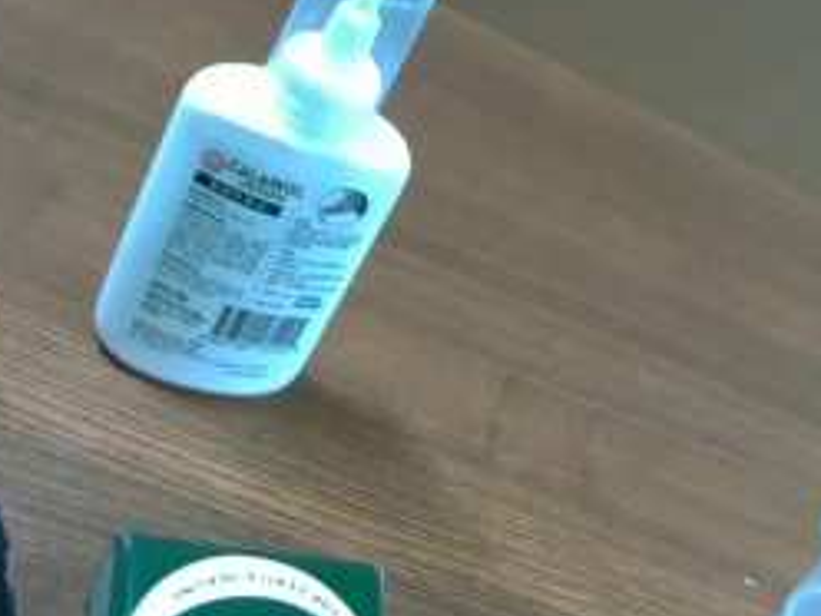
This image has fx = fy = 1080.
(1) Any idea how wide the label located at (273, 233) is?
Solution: About 5.0 centimetres.
